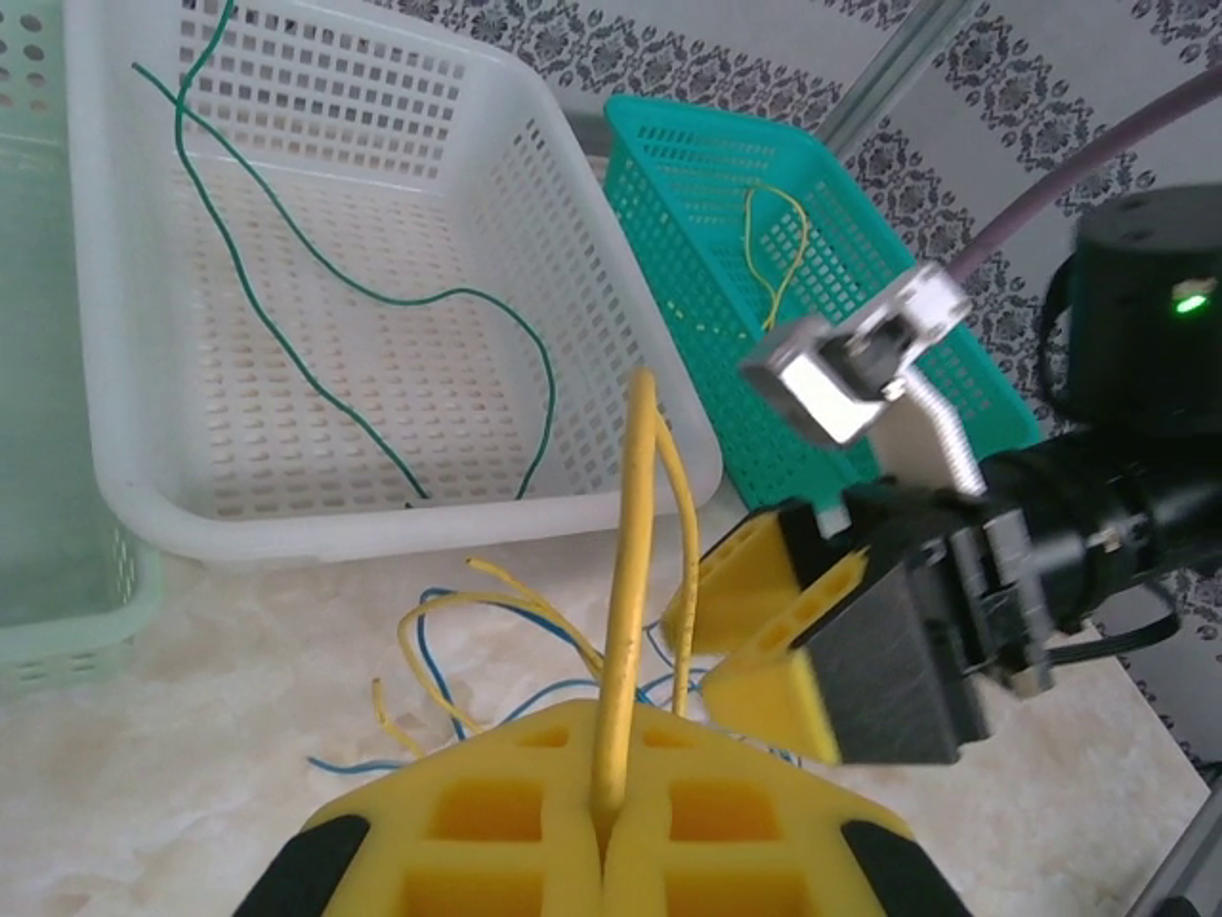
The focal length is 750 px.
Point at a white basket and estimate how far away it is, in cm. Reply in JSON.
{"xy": [413, 144], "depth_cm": 50.4}
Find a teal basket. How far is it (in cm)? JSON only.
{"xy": [684, 163], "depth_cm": 61.4}
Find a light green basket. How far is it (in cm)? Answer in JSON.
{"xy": [79, 581], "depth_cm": 30.5}
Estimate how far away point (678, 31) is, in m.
0.660
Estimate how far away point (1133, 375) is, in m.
0.218
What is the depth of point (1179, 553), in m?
0.237
